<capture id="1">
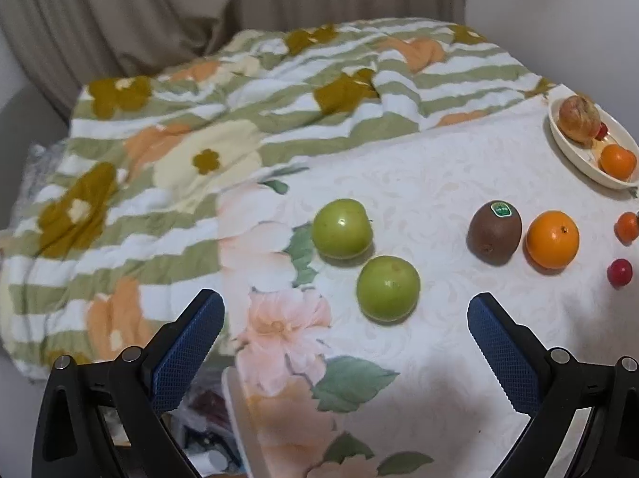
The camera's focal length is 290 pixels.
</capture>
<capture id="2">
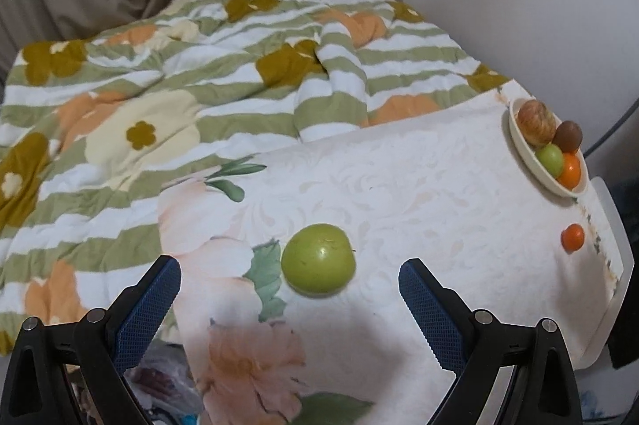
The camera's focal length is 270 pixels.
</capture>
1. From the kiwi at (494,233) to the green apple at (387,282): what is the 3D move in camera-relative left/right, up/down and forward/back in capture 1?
left by 10.1 centimetres, down by 3.3 centimetres and back by 2.4 centimetres
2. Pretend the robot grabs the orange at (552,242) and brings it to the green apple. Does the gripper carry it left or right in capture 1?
left
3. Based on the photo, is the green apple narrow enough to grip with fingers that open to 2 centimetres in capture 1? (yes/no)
no
